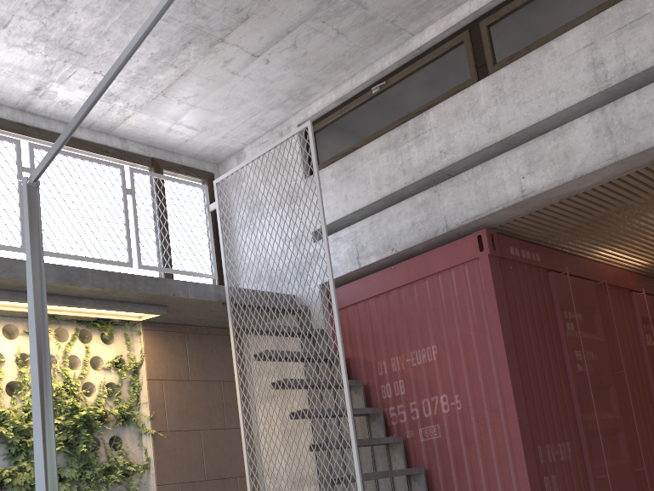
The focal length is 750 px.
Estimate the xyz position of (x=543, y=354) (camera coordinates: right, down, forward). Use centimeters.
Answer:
(191, 95, 645)

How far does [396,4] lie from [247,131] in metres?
2.38

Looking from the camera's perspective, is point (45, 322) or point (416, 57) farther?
point (416, 57)

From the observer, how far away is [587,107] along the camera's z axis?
19.2ft

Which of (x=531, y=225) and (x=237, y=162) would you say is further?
(x=237, y=162)

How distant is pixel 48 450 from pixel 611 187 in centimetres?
468

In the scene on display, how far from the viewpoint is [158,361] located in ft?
23.7

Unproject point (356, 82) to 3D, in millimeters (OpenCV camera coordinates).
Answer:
(292, -1547, 7492)

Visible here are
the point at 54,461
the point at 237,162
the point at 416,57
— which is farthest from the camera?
the point at 237,162

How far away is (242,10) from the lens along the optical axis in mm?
6414

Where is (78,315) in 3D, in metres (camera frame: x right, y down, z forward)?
(-2.20, 0.62, 6.65)

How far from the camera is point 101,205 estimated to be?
301 inches

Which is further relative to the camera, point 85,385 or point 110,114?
point 110,114

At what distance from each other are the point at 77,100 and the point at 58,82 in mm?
342

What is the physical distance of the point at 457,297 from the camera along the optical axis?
21.0 feet

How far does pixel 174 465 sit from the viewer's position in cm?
696

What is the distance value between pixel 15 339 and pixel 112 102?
95.9 inches

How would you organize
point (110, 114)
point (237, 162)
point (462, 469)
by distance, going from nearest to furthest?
1. point (462, 469)
2. point (110, 114)
3. point (237, 162)

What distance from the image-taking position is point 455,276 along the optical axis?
21.2 ft

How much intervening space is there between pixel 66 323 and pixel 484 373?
3807 millimetres

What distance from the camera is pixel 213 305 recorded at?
708 cm

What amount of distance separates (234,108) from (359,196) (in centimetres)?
164

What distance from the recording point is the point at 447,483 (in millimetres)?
6169
